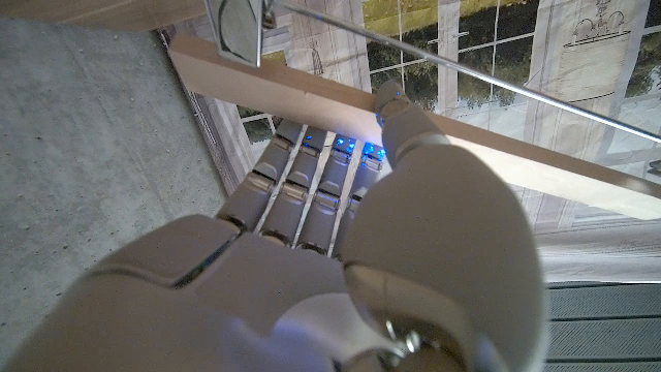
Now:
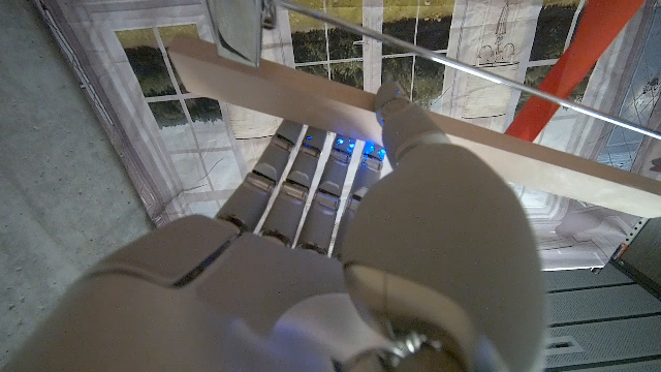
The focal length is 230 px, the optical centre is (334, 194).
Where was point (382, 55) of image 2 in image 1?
[458, 49]
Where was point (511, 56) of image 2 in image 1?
[620, 25]
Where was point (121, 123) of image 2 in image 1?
[221, 142]
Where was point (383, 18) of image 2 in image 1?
[460, 12]
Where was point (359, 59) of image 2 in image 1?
[434, 57]
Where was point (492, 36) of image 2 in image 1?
[592, 8]
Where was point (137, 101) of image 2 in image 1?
[235, 122]
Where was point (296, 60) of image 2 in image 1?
[371, 68]
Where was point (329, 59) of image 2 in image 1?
[403, 62]
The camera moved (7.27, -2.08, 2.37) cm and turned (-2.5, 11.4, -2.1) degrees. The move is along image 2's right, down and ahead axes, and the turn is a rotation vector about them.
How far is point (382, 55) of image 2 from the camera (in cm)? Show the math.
In image 1: (458, 49)
Lens distortion: small, but non-square pixels can throw off triangulation
Estimated depth ≈ 50.9 cm
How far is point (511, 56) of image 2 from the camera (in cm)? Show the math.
In image 1: (620, 25)
Lens distortion: small, but non-square pixels can throw off triangulation
Estimated depth ≈ 52.0 cm
